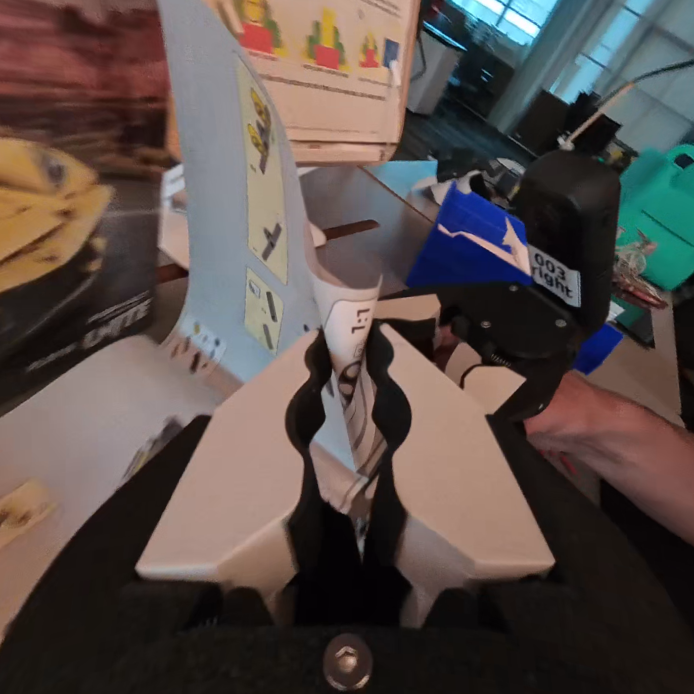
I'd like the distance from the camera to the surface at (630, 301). 1.024 metres.
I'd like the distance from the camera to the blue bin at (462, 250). 0.517 metres.
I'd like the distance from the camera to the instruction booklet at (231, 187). 0.171 metres.
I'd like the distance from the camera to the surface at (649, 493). 0.353 metres.
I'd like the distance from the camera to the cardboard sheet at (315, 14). 0.358 metres.
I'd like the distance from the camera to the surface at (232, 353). 0.246 metres.
